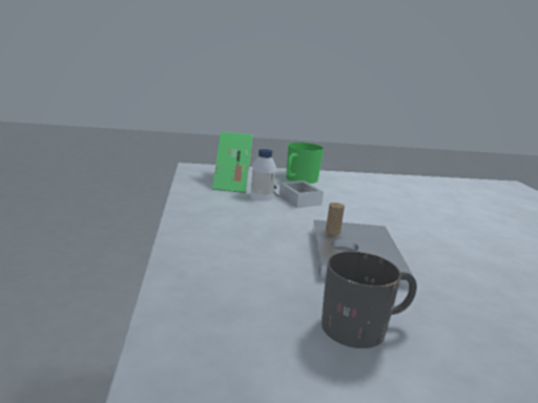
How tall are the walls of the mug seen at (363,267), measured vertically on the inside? 7.7 cm.
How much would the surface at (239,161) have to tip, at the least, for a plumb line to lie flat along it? 37°.
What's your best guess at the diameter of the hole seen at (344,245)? 4.6 cm.
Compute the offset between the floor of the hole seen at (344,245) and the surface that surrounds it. 1.3 cm.
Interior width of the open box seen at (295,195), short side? 4.9 cm.
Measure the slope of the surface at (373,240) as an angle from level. 0°.
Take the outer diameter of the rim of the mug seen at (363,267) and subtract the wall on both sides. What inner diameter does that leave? 8.3 cm.
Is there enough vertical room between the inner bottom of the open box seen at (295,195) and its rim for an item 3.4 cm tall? No.
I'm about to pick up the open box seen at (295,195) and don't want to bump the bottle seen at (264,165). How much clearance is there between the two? 1.8 cm.
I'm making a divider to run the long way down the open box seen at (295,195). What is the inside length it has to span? 6.4 cm.
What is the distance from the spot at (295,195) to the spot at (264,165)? 9.3 cm.
